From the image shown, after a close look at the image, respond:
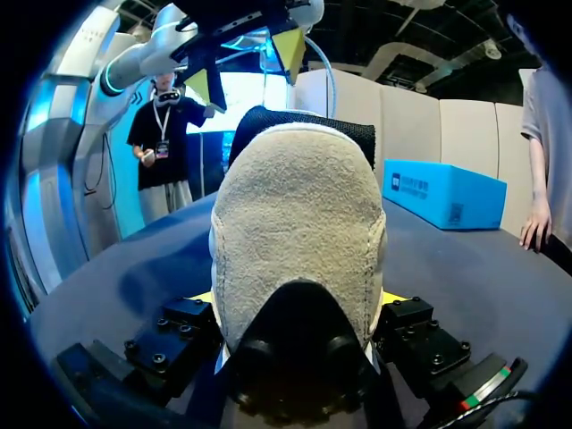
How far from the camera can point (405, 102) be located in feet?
5.188

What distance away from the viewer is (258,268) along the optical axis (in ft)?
0.212

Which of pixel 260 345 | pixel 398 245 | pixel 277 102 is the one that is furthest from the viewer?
pixel 277 102

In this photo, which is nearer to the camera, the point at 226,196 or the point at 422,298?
the point at 226,196

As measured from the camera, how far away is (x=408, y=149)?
1738 millimetres

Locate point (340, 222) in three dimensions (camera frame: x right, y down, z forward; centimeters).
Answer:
(1.5, 0.1, 6.8)

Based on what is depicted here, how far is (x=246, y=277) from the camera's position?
0.212ft

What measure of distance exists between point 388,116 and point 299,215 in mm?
2201

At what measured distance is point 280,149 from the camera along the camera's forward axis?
68 millimetres

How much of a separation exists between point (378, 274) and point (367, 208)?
2.7 cm

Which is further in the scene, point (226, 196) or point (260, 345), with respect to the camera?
point (226, 196)

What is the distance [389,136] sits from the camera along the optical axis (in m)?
1.737

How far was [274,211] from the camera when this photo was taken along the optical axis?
67 millimetres

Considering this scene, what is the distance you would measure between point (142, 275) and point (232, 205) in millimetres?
195

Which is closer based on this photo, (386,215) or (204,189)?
(386,215)

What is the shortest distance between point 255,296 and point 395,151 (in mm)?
2165

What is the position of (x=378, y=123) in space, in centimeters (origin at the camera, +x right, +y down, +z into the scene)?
(86.3, -103.9, 171.1)

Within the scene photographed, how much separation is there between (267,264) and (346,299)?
3.1 centimetres

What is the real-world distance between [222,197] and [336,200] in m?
0.046

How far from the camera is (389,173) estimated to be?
0.588 metres

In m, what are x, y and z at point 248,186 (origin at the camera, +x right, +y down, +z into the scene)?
(-0.019, -0.013, 0.069)

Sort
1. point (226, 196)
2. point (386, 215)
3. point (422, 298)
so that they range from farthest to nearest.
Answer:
point (386, 215)
point (422, 298)
point (226, 196)

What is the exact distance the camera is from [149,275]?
162 millimetres
